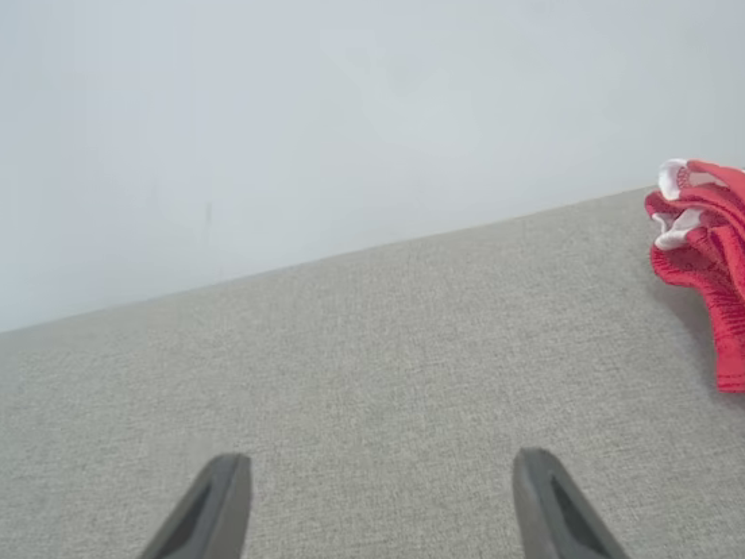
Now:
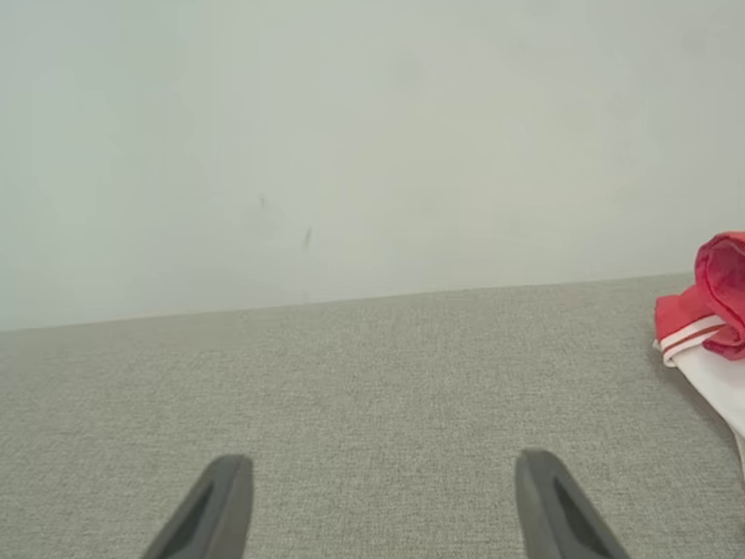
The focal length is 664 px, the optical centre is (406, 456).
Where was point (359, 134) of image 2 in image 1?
[237, 88]
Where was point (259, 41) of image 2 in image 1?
[109, 0]
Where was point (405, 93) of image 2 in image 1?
[279, 37]
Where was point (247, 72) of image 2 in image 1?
[103, 36]
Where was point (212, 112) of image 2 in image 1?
[74, 86]
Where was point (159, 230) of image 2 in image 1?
[45, 221]
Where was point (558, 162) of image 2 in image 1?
[454, 92]
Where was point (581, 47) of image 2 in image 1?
out of view
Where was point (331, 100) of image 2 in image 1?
[200, 55]
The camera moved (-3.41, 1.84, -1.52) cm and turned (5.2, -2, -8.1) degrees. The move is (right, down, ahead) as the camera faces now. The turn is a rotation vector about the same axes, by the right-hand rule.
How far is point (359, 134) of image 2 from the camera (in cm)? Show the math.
Match in image 1: (237, 88)
Lens distortion: small
With the camera's turn undone = (237, 88) rotated by (-5.2, 2, 8.1) degrees = (315, 148)
Parallax in x = 315 - 359 = -44 px
Pixels from centre = 315 - 406 = -91 px
Depth = (focal length × move right - pixels from centre × move ahead) / parallax = (664 × (-3.41) - (-91) × (-1.52)) / (-44) = (-2264.24 - 138.32) / (-44) = -2402.56 / (-44) = 54.6 cm
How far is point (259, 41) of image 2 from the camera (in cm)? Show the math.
Match in image 1: (109, 0)
Lens distortion: too large to triangulate
Depth ≈ 51.2 cm
